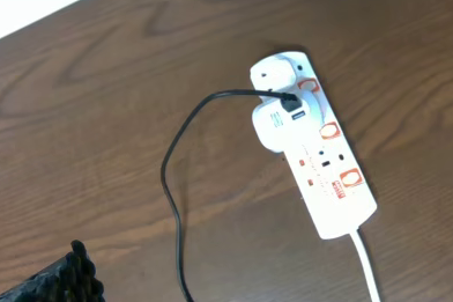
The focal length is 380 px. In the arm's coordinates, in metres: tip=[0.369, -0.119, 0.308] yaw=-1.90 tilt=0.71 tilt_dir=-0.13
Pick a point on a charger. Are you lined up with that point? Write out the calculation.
Charger: pixel (172, 199)
Going straight down, the gripper lands at: (322, 243)
Offset right in the image ≈ -0.172 m
Offset up in the image ≈ 0.047 m
Image right, in the arm's axes = (cos(yaw), sin(yaw)) = (cos(-1.90), sin(-1.90)) = (-0.323, -0.946)
Image up, in the arm's axes = (-sin(yaw), cos(yaw)) = (0.946, -0.323)
Move = offset right × image right + offset up × image up = -0.172 × (-0.323, -0.946) + 0.047 × (0.946, -0.323) = (0.100, 0.148) m
Goal = tip + move = (0.369, -0.119) + (0.100, 0.148) = (0.469, 0.029) m
Length of the move = √(0.100² + 0.148²) = 0.179 m
Lined up (within 0.02 m)? 0.179 ≥ 0.02, so no
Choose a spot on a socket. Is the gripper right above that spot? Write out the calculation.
Socket: pixel (316, 153)
Going straight down, the gripper lands at: (322, 243)
Offset right in the image ≈ -0.003 m
Offset up in the image ≈ 0.091 m
Image right, in the arm's axes = (cos(yaw), sin(yaw)) = (cos(-1.90), sin(-1.90)) = (-0.323, -0.946)
Image up, in the arm's axes = (-sin(yaw), cos(yaw)) = (0.946, -0.323)
Move = offset right × image right + offset up × image up = -0.003 × (-0.323, -0.946) + 0.091 × (0.946, -0.323) = (0.087, -0.027) m
Goal = tip + move = (0.369, -0.119) + (0.087, -0.027) = (0.456, -0.146) m
Length of the move = √(0.087² + (-0.027)²) = 0.091 m
Lined up (within 0.02 m)? 0.091 ≥ 0.02, so no
